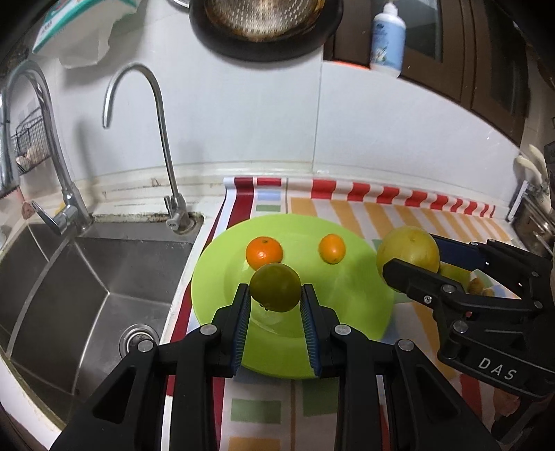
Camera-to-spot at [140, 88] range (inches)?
Its depth is about 10.0 inches.
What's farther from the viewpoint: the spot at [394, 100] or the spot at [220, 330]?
Farther: the spot at [394, 100]
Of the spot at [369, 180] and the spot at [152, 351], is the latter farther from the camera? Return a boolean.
false
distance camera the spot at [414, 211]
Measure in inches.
Roughly 14.6 inches from the viewpoint.
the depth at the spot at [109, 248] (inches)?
12.7 inches or so.
